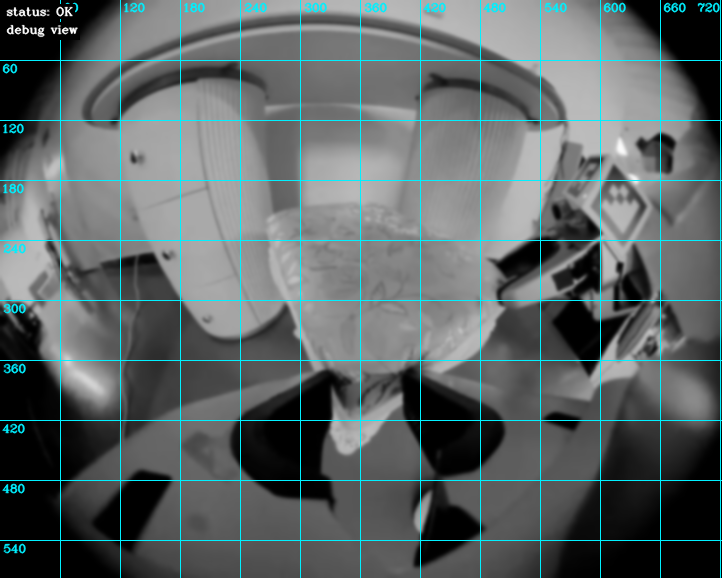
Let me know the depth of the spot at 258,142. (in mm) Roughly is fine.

Roughly 297 millimeters.

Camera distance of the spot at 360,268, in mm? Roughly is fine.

Roughly 131 millimeters.

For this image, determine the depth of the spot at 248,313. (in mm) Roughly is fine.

Roughly 465 millimeters.

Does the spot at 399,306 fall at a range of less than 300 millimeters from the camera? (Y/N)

Y.

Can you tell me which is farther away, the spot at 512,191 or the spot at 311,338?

The spot at 512,191.

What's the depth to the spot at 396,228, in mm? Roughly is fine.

Roughly 179 millimeters.

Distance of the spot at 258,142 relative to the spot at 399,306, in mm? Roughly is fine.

Roughly 493 millimeters.

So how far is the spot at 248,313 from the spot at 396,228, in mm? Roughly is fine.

Roughly 507 millimeters.

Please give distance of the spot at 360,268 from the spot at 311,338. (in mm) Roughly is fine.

Roughly 63 millimeters.

